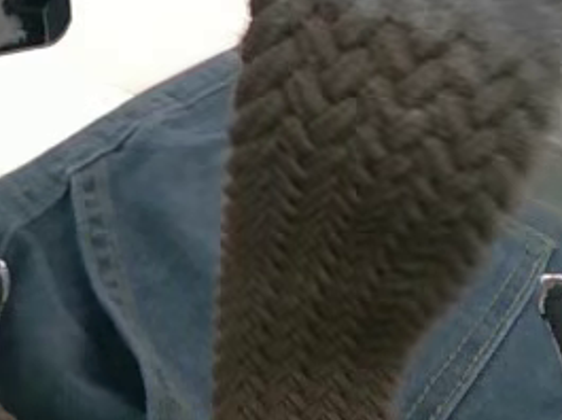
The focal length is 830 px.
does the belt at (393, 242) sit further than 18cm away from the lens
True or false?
false
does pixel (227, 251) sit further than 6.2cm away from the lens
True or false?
true
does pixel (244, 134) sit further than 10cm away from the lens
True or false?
false
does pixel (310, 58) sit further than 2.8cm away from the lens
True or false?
true
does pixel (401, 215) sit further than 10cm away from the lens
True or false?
false
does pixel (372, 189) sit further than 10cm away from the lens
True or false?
false
